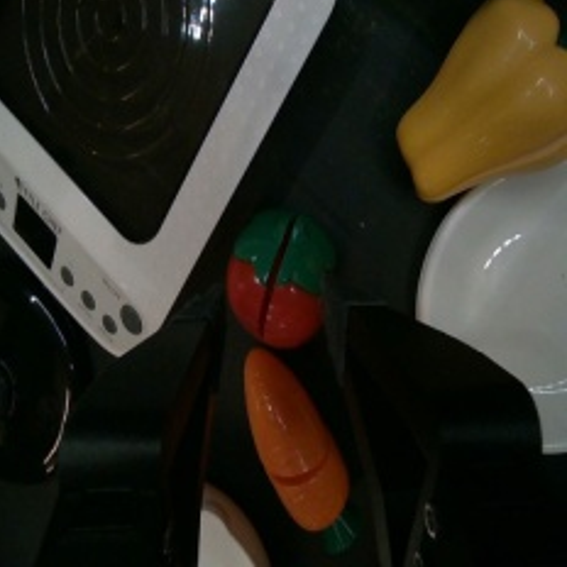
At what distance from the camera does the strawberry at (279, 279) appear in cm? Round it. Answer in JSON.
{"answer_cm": 17}
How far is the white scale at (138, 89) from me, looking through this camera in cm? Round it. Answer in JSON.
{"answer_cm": 18}
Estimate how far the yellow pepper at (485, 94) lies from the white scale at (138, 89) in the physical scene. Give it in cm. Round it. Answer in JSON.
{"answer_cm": 14}
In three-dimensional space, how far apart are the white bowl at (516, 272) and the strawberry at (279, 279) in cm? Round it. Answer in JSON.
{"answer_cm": 11}
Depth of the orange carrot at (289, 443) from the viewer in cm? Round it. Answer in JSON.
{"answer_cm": 18}
